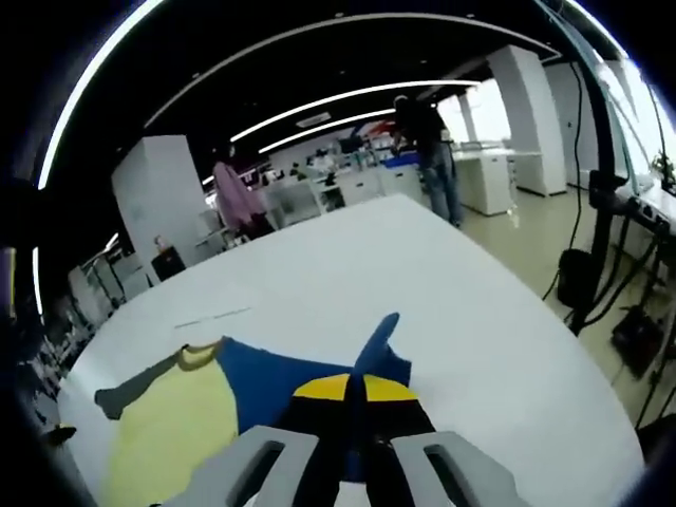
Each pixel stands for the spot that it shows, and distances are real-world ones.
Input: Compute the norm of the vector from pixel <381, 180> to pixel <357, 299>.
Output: Straight line: 6.6 feet.
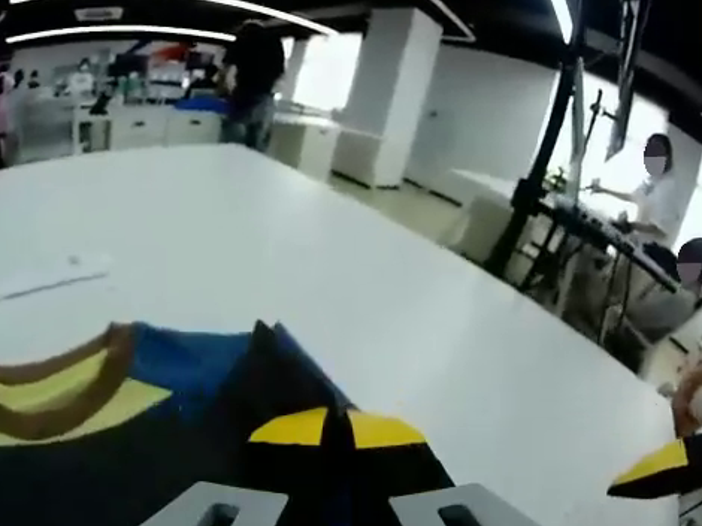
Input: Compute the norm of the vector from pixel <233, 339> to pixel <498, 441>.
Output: Straight line: 0.7 feet.
